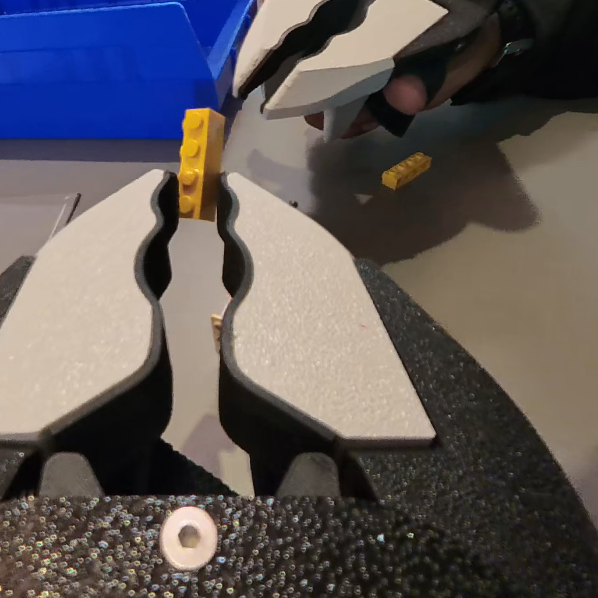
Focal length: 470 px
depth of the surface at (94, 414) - 0.064 m
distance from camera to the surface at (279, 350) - 0.078 m
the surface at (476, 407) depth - 0.077 m
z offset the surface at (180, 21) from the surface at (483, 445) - 0.180 m
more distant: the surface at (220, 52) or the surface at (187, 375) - the surface at (220, 52)
